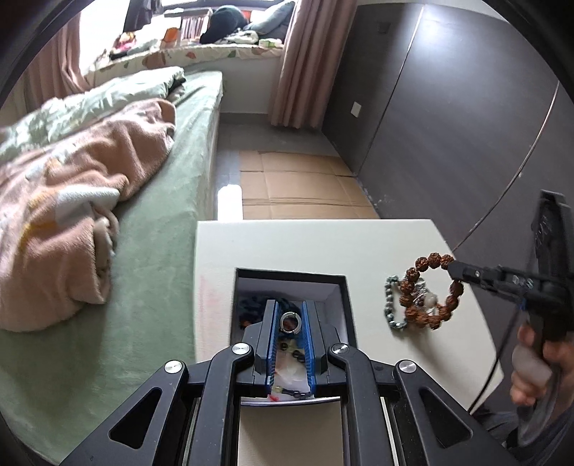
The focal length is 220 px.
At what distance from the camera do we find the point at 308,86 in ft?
3.912

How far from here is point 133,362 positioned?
0.160m

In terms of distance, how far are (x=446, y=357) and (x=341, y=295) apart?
0.199 m

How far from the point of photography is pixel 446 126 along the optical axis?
1.895 feet

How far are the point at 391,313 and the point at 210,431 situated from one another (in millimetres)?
258

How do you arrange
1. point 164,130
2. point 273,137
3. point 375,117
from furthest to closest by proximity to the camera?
point 273,137, point 375,117, point 164,130

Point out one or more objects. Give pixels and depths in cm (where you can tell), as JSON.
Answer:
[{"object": "box", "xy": [343, 287], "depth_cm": 20.0}, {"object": "ring", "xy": [289, 320]}]

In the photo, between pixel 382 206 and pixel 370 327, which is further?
pixel 382 206

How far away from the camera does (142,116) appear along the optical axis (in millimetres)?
352

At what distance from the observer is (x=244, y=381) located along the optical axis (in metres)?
0.062

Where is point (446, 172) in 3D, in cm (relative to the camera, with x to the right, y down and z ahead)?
(58.7, -28.6, 63.3)

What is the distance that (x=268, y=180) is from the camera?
1.088 metres

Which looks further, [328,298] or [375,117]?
[375,117]

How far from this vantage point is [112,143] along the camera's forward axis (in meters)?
0.259

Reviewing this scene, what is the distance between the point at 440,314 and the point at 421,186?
755 mm

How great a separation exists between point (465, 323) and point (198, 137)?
25.90 inches

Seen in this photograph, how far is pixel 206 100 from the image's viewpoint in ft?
2.051

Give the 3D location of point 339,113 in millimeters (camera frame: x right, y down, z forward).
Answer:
(356, -958, 1323)
